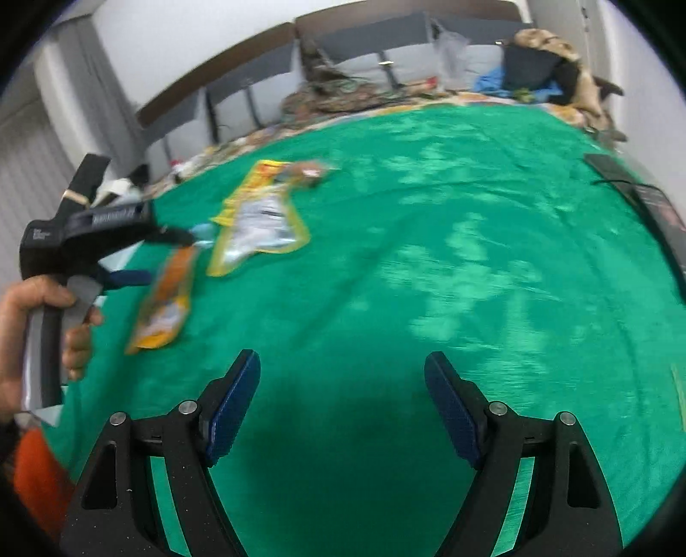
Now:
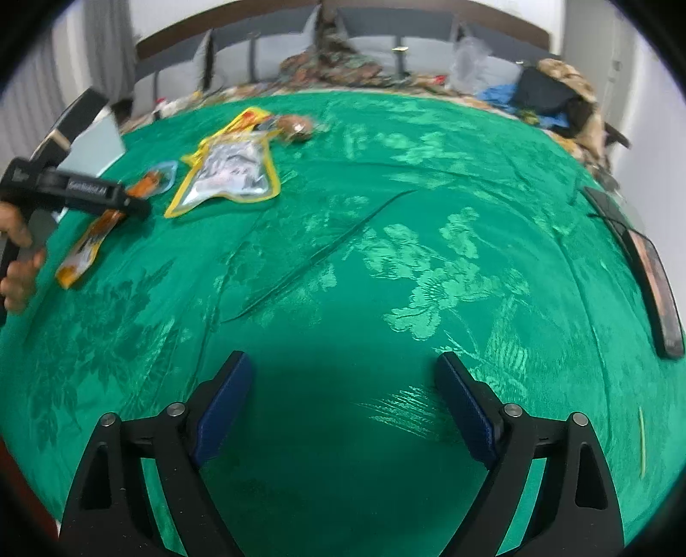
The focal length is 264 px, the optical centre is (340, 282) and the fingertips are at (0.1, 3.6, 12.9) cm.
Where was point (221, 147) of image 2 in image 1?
[247, 205]
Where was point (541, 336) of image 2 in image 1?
[555, 317]
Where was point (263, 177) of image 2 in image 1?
[292, 228]
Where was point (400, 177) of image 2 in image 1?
[408, 199]
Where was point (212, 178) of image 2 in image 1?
[246, 235]
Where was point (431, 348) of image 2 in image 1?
[452, 348]
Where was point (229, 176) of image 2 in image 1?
[260, 231]
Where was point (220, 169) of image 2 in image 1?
[251, 226]
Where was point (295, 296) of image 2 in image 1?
[334, 325]
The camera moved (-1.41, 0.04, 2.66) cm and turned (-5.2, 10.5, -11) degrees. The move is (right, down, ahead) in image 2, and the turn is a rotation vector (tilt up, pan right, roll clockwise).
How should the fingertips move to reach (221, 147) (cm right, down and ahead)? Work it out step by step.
In image 1: (247, 205)
Lens distortion: too large to triangulate
Depth ≈ 20.9 cm
Right of the camera ≈ -11.3 cm
Down from the camera ≈ -12.9 cm
Offset = (right, down, depth) − fingertips = (-11.3, -12.9, 20.9) − (0.1, 3.6, 12.9) = (-11.4, -16.5, 8.0) cm
Is that point where the fingertips would close? no
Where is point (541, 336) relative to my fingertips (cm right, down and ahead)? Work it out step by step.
In image 1: (555, 317)
Lens distortion: significant, but it mostly cancels in the depth
With the camera's turn undone = (555, 317) rotated by (5.2, -10.5, 11) degrees = (476, 321)
Parallax in x = 476 − 541 = -65 px
Pixels from centre = 476 − 340 = 136 px
Depth = (focal length × move right − pixels from centre × move ahead) ÷ parallax = (264 × (-1.41) − 136 × 2.66) ÷ (-65) = (-372.24 − 361.76) ÷ (-65) = -734 ÷ (-65) = 11.3 cm
Right of the camera ≈ 11.1 cm
Down from the camera ≈ 3.0 cm
Offset = (right, down, depth) − fingertips = (11.1, 3.0, 11.3) − (0.1, 3.6, 12.9) = (11.0, -0.6, -1.6) cm
Is that point where the fingertips would close? no
